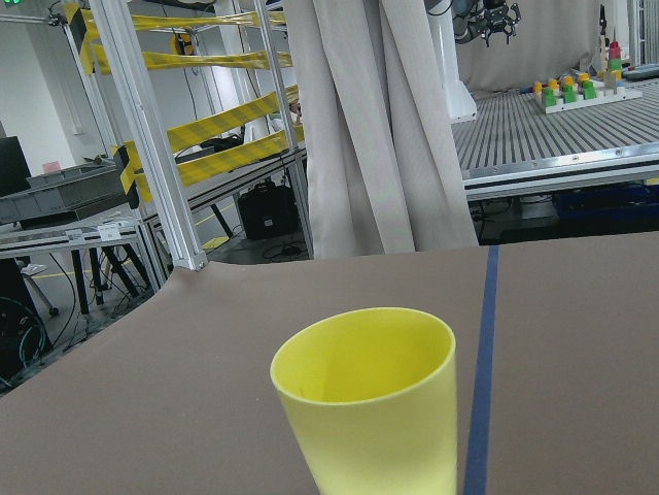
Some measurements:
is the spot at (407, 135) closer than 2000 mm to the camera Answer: yes
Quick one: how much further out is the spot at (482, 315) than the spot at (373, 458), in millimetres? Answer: 211 mm
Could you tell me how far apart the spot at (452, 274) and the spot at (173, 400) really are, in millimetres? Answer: 277 mm
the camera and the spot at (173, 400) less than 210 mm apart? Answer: no
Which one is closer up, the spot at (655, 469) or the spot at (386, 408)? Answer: the spot at (386, 408)
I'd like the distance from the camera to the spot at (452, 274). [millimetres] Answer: 470 mm
